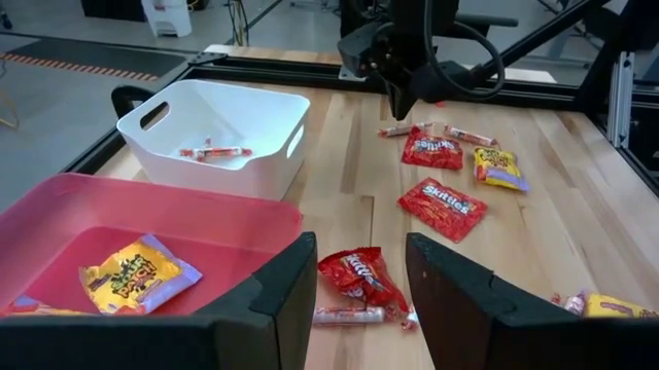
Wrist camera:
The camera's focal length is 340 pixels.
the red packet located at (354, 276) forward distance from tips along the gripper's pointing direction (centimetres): 16.0
